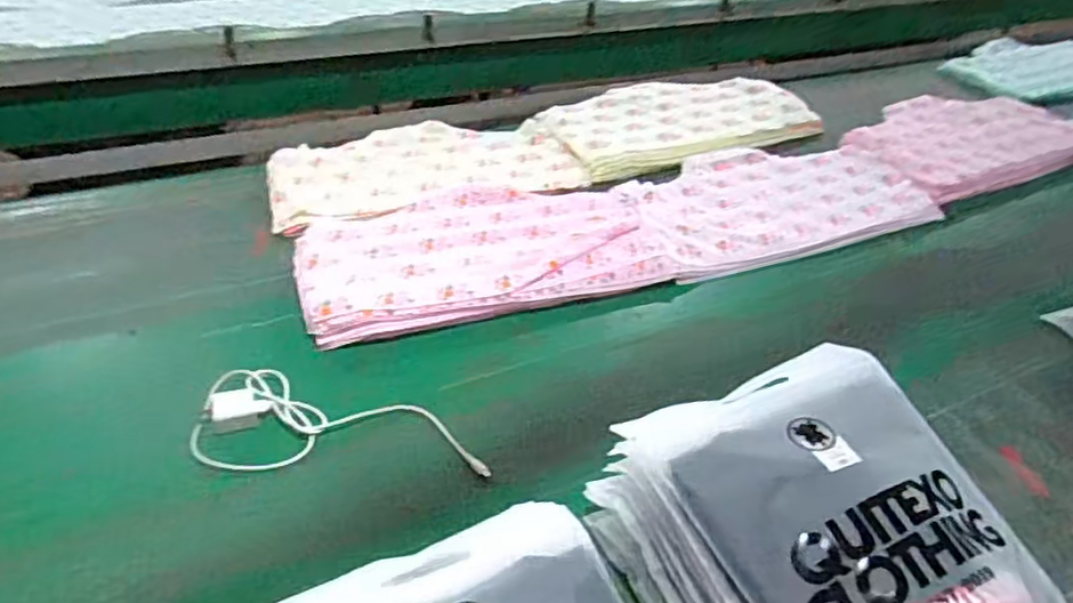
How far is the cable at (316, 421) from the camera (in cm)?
74.4
